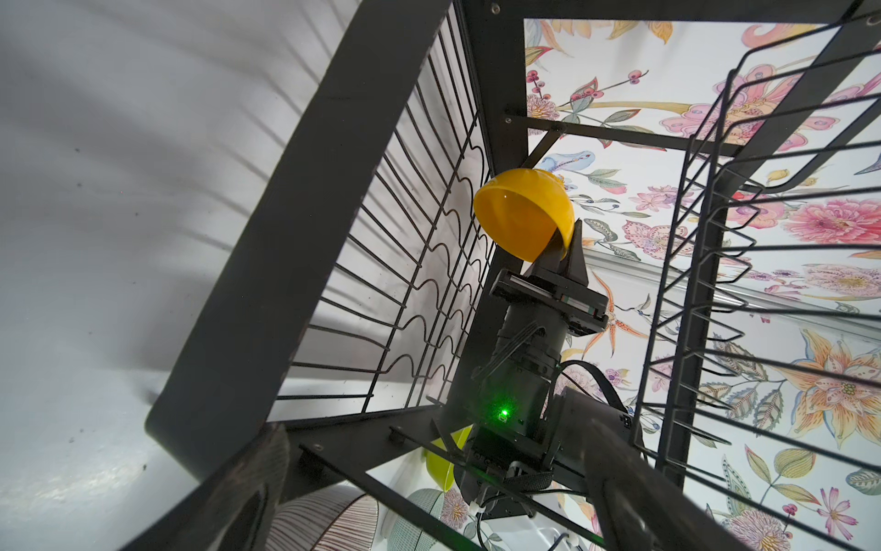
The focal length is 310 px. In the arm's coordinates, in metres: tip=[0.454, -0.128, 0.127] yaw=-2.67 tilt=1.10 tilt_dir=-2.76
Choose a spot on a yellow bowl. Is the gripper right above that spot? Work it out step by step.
Yellow bowl: at (515, 224)
Where the gripper would land: (201, 323)
Error right in the picture ≈ 0.282 m
Error up in the picture ≈ -0.051 m, after correcting for the viewing angle (in raw pixels, the point is above the landing spot)
Picture right, in the arm's axes = (cos(yaw), sin(yaw)) = (cos(-2.67), sin(-2.67)) = (-0.891, -0.454)
Picture up, in the arm's axes = (-sin(yaw), cos(yaw)) = (0.454, -0.891)
Move = error right · picture right + error up · picture up = 0.282 · (-0.891, -0.454) + (-0.051) · (0.454, -0.891) = (-0.274, -0.083) m
New position = tip + move = (0.454, -0.128) + (-0.274, -0.083) = (0.180, -0.211) m
Length of the move = √((-0.274)² + (-0.083)²) = 0.286 m
Lined up (within 0.02 m)? 0.286 ≥ 0.02, so no
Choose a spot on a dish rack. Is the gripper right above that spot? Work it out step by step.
Dish rack: at (451, 117)
Where the gripper would land: (201, 323)
Error right in the picture ≈ 0.187 m
Error up in the picture ≈ 0.062 m
Picture right, in the arm's axes = (cos(yaw), sin(yaw)) = (cos(-2.67), sin(-2.67)) = (-0.891, -0.454)
Picture up, in the arm's axes = (-sin(yaw), cos(yaw)) = (0.454, -0.891)
Move = error right · picture right + error up · picture up = 0.187 · (-0.891, -0.454) + 0.062 · (0.454, -0.891) = (-0.138, -0.140) m
New position = tip + move = (0.454, -0.128) + (-0.138, -0.140) = (0.316, -0.268) m
Length of the move = √((-0.138)² + (-0.140)²) = 0.197 m
Lined up (within 0.02 m)? 0.197 ≥ 0.02, so no
